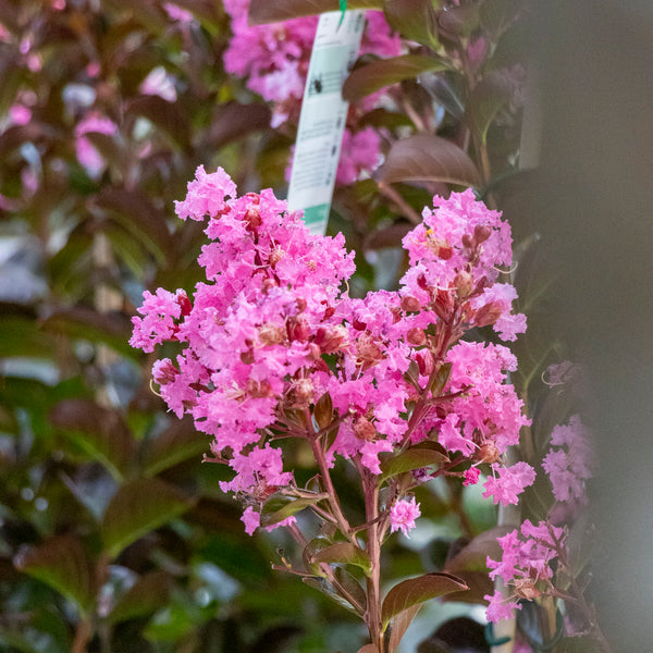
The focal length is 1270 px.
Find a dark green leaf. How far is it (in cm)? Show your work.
Location: (387, 74)
Edge pixels: (343, 88), (446, 62)
Size in pixels = √((446 − 343)² + (88 − 62)²) = 106 px
True size ≈ 6.3 cm
Depth = focal length × true size / size in pixels = 1270 × 6.3 / 106 = 75.5 cm
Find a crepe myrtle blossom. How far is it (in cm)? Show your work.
Location: (336, 346)
Edge pixels: (140, 307), (513, 389)
Size in pixels = √((513 − 140)² + (389 − 307)²) = 382 px
True size ≈ 16.5 cm
Depth = focal length × true size / size in pixels = 1270 × 16.5 / 382 = 54.9 cm
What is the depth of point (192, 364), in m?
0.55
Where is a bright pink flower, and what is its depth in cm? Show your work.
Location: (206, 195)
Edge pixels: (180, 217), (228, 175)
Size in pixels = √((228 − 180)² + (217 − 175)²) = 64 px
True size ≈ 2.7 cm
Depth = focal length × true size / size in pixels = 1270 × 2.7 / 64 = 53.6 cm
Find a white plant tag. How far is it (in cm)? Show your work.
Location: (324, 115)
Edge pixels: (311, 233), (340, 13)
Size in pixels = √((340 − 311)² + (233 − 13)²) = 222 px
True size ≈ 13.1 cm
Depth = focal length × true size / size in pixels = 1270 × 13.1 / 222 = 74.9 cm
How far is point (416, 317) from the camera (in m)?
0.56
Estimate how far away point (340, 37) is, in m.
0.77
